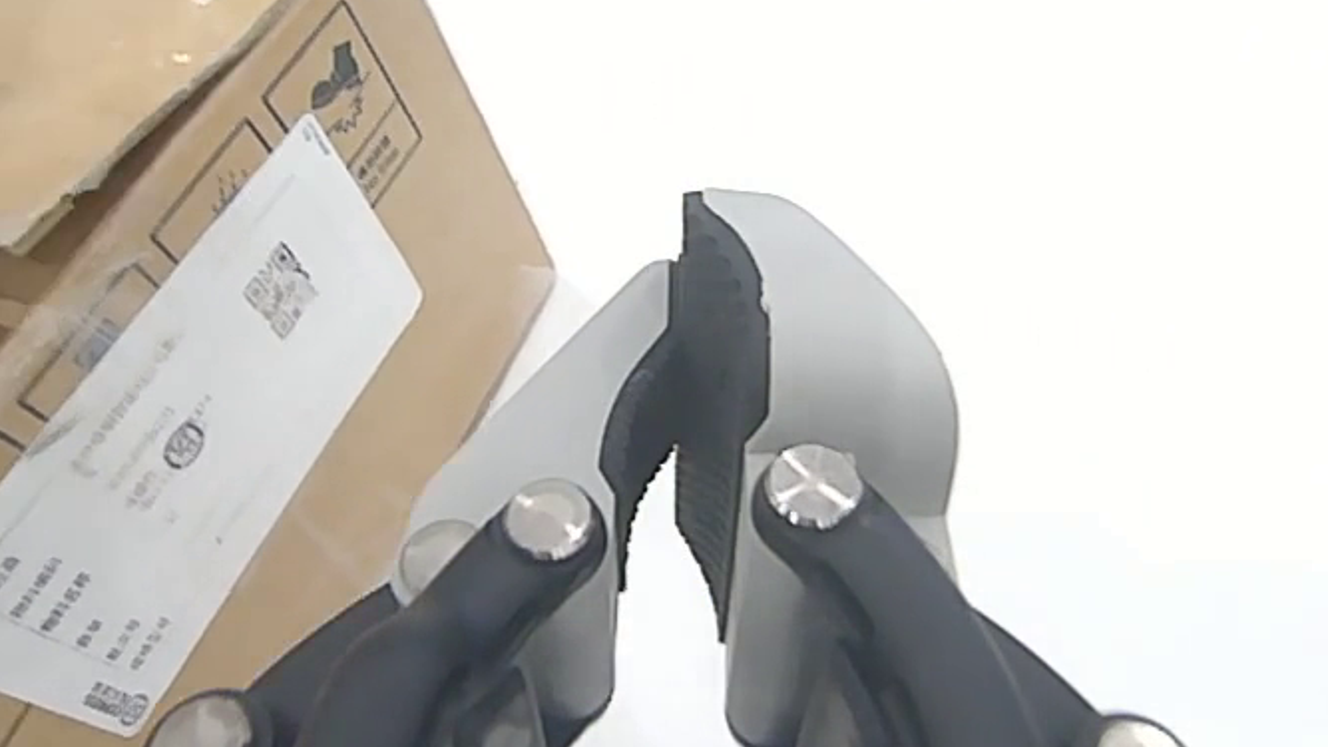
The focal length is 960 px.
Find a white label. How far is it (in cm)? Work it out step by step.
Location: (86, 578)
Edge pixels: (0, 692), (371, 211)
Size in the image = √((371 − 0)² + (692 − 211)²) = 607 px
Physical size ≈ 12.5 cm
Distance = focal length × physical size / size in the image = 960 × 12.5 / 607 = 19.8 cm
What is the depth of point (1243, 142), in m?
0.337
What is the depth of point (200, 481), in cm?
21.1
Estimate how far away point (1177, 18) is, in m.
0.374
